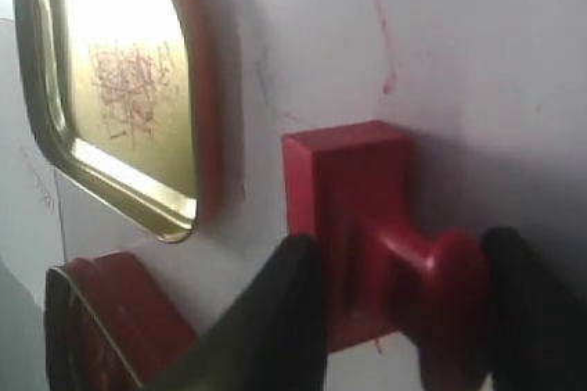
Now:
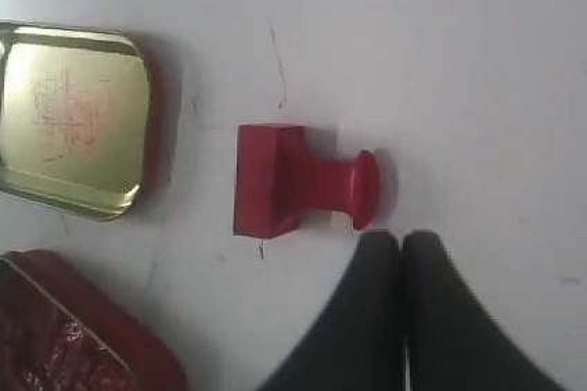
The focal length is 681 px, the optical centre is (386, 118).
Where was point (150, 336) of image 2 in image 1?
out of view
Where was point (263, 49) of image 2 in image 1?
out of view
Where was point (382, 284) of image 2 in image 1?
on the gripper
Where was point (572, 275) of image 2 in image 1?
out of view
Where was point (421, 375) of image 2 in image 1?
on the gripper
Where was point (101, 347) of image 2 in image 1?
out of view
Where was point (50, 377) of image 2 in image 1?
out of view
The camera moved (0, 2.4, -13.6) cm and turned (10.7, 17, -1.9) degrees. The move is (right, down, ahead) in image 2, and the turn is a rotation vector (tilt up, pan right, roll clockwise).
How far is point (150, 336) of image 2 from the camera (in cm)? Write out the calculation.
Same point in image 1: out of view, so can't triangulate
Depth ≈ 30.0 cm
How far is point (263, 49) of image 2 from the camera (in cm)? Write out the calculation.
Same point in image 1: out of view, so can't triangulate
Depth ≈ 27.3 cm
